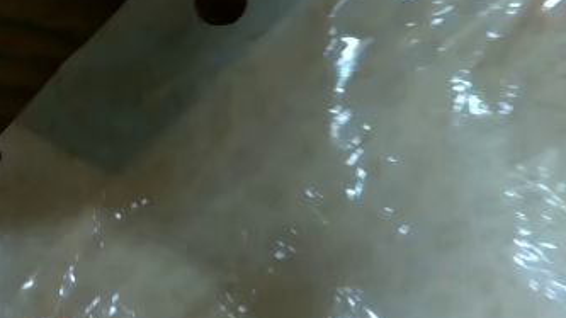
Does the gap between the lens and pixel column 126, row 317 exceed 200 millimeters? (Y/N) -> N
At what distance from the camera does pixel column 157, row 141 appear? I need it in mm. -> 114 millimeters
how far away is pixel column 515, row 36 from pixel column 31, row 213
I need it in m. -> 0.107 meters
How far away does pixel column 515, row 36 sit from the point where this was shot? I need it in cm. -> 11.5 centimeters
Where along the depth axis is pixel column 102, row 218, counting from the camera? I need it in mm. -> 118 millimeters
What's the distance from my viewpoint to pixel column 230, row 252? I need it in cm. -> 12.3 centimeters
